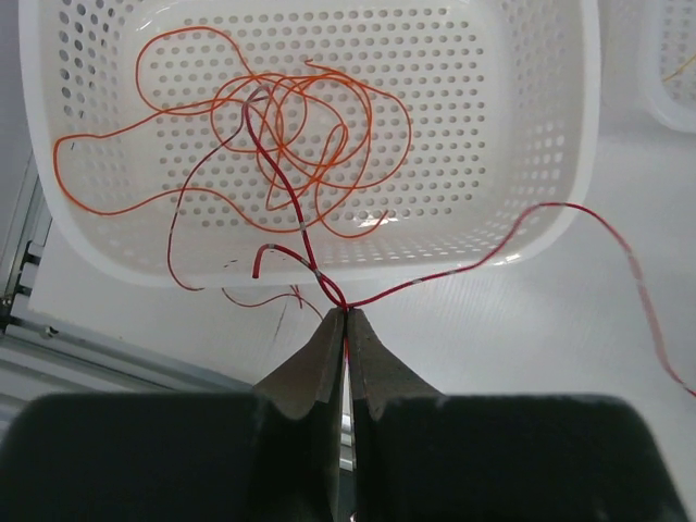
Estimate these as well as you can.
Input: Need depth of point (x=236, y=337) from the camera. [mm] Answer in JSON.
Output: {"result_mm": 374}
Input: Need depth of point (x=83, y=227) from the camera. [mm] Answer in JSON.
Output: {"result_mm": 275}
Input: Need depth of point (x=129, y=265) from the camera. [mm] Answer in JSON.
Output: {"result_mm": 278}
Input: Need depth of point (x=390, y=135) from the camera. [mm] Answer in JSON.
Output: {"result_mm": 353}
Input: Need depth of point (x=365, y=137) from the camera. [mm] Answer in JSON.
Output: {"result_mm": 351}
